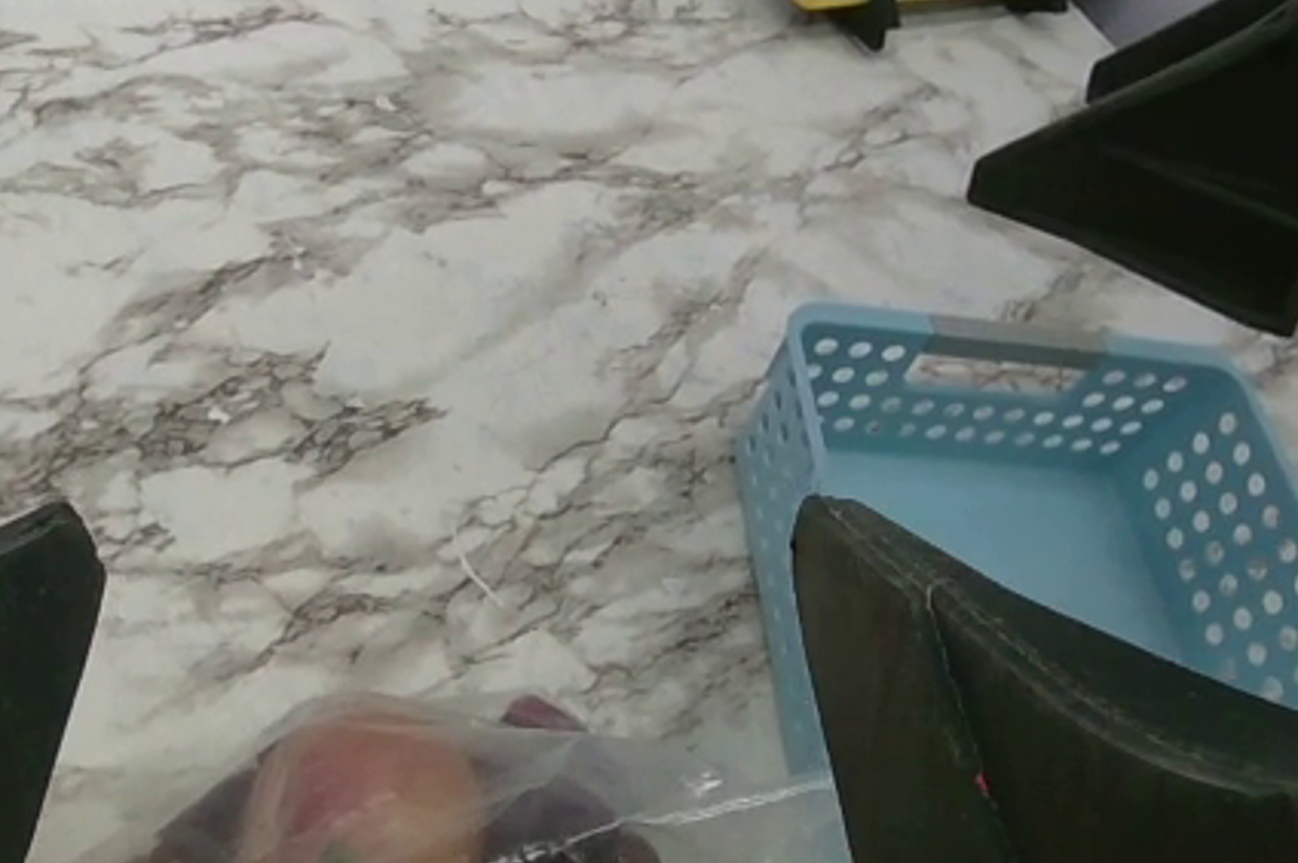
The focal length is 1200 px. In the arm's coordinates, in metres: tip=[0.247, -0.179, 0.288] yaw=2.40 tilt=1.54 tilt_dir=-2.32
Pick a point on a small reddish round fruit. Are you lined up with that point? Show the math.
Small reddish round fruit: pixel (362, 812)
Spot straight below the gripper: (328, 836)
Gap right in the picture ≈ 0.007 m
Gap up in the picture ≈ 0.007 m
Picture right, in the arm's axes = (cos(yaw), sin(yaw)) = (cos(2.40), sin(2.40)) = (-0.737, 0.675)
Picture up, in the arm's axes = (-sin(yaw), cos(yaw)) = (-0.675, -0.737)
Move = gap right · picture right + gap up · picture up = 0.007 · (-0.737, 0.675) + 0.007 · (-0.675, -0.737) = (-0.010, 0.000) m
Goal = tip + move = (0.247, -0.179) + (-0.010, 0.000) = (0.237, -0.179) m
Length of the move = √((-0.010)² + 0.000²) = 0.010 m
Lined up (within 0.02 m)? 0.010 < 0.02, so yes
